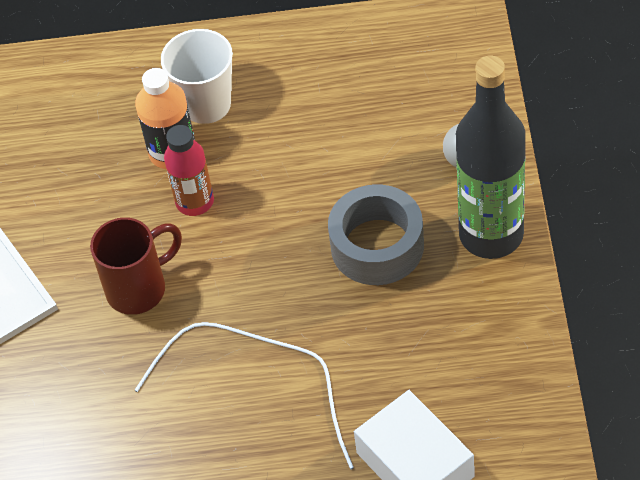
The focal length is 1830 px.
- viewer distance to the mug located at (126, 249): 7.0ft.
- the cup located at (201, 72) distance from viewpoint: 7.5ft.
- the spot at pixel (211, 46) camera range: 7.4ft.
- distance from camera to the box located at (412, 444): 6.3ft.
